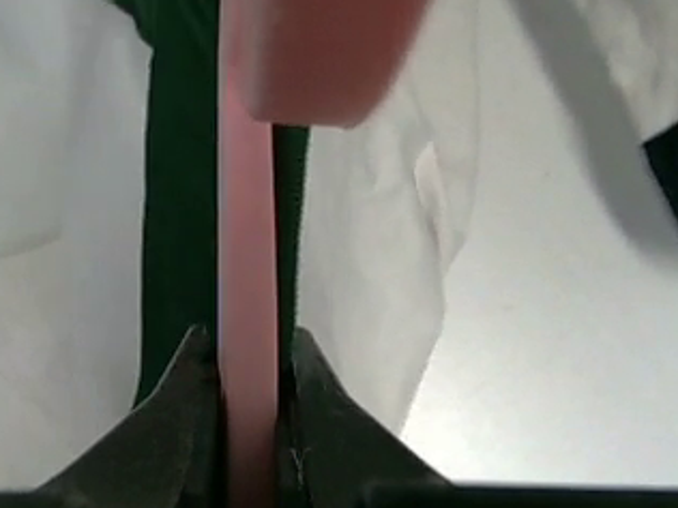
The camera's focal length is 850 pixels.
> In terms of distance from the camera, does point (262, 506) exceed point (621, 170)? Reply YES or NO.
NO.
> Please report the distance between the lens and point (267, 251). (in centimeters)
11.6 centimetres.
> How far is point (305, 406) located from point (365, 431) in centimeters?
1.0 centimetres.
